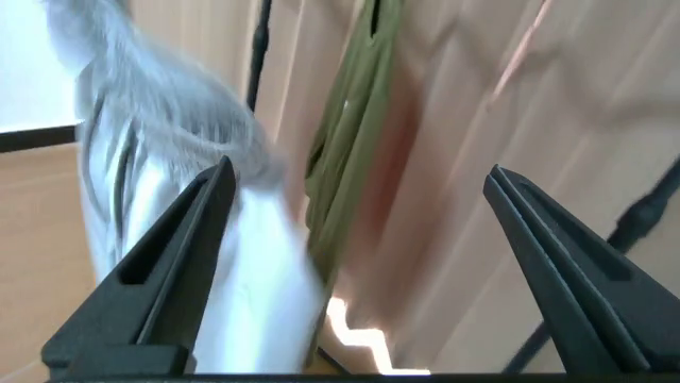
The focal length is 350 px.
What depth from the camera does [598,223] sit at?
59.4 cm

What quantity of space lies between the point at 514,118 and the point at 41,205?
58.27 inches

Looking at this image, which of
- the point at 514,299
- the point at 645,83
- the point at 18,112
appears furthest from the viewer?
the point at 18,112

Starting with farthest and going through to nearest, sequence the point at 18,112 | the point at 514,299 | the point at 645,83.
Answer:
the point at 18,112 > the point at 514,299 > the point at 645,83

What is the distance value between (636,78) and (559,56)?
0.105 m

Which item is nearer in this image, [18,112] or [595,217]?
[595,217]

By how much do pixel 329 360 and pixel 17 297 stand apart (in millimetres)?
880

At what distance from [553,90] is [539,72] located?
36mm

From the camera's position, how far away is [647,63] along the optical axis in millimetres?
475

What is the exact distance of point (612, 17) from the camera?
475 millimetres

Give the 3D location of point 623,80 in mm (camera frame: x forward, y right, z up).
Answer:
(496, 415, 163)

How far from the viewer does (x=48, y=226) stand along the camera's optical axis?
113.5cm

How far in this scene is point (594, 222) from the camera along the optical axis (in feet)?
1.961

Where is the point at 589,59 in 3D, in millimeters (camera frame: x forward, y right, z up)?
(507, 373, 198)

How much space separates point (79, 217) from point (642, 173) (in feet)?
4.994

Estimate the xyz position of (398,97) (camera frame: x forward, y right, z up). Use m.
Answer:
(0.687, 0.121, 0.189)

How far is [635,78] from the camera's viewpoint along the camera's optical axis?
489mm

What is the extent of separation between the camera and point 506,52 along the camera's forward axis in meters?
0.558

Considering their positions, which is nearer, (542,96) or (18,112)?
(542,96)

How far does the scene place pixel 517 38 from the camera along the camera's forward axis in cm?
54.1

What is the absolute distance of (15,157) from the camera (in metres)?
1.342

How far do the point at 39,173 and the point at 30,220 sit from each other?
259 millimetres
